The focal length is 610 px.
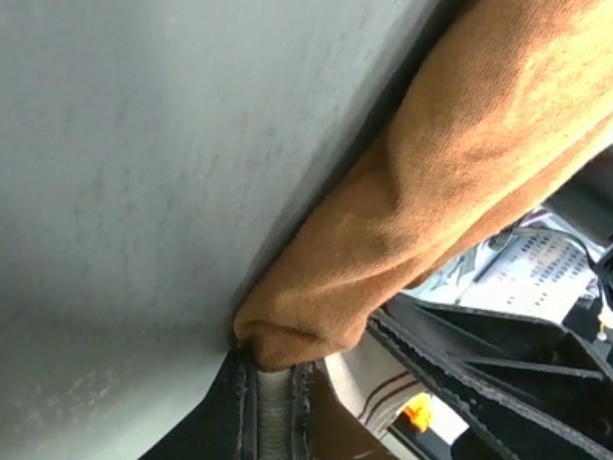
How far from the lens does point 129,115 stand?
0.201 ft

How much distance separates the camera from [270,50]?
75 millimetres

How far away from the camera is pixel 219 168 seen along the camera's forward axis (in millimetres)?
84

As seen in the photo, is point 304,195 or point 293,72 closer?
point 293,72

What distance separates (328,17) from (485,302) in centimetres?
74.2

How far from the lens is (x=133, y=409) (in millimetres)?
120

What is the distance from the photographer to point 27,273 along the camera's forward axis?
2.54 inches

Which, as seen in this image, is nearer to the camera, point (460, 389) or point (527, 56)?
point (527, 56)

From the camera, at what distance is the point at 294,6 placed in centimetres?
7.3

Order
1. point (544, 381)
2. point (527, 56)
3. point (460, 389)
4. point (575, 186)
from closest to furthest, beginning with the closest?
point (527, 56) < point (460, 389) < point (544, 381) < point (575, 186)

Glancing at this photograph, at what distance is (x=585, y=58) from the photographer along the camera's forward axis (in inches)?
3.92

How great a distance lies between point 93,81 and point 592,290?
0.830 meters

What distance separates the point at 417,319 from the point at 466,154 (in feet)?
0.240

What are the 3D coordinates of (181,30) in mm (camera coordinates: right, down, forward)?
(-12, -19, 60)

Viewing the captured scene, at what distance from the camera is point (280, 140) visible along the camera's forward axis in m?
0.093

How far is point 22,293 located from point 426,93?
0.074m

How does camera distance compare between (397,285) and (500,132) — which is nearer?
(500,132)

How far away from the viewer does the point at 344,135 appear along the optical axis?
0.369 ft

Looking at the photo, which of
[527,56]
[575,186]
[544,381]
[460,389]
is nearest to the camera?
[527,56]

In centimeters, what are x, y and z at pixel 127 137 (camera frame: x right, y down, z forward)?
(-1.9, -1.0, 6.4)

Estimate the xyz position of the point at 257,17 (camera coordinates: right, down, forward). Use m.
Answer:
(-0.005, -0.023, 0.068)

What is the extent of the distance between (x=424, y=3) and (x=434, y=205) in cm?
3.4

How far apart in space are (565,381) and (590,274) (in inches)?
27.11
